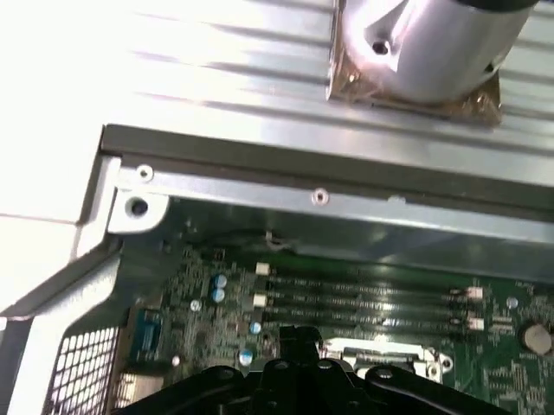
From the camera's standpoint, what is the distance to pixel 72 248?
9.2cm

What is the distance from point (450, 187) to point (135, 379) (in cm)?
18.6

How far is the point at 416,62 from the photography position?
0.883ft

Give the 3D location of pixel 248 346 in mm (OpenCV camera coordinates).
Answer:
(-17, 89, 227)

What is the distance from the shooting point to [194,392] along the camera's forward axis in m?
0.10

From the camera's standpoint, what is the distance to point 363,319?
23.7 centimetres

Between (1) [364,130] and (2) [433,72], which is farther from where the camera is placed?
(1) [364,130]

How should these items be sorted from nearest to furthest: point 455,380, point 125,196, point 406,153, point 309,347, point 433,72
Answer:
1. point 125,196
2. point 309,347
3. point 455,380
4. point 433,72
5. point 406,153

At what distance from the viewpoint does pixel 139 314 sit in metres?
0.22

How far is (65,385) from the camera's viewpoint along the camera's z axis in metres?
0.14

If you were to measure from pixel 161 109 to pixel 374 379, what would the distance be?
0.860 feet

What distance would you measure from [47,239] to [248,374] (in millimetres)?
73

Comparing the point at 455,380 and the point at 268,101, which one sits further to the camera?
the point at 268,101

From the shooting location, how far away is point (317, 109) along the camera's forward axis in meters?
0.30

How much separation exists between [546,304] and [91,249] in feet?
1.00

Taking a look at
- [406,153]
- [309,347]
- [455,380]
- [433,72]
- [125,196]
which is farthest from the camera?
[406,153]

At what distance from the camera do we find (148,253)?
0.13m

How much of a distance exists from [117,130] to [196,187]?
2.8cm

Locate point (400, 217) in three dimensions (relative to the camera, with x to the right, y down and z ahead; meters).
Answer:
(0.036, 0.002, 0.100)

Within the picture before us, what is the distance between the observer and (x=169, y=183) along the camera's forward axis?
0.10 metres

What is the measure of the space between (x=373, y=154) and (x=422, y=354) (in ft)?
0.54

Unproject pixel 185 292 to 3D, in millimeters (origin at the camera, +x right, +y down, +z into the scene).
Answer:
(-60, 55, 232)

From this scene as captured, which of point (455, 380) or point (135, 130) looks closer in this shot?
point (135, 130)
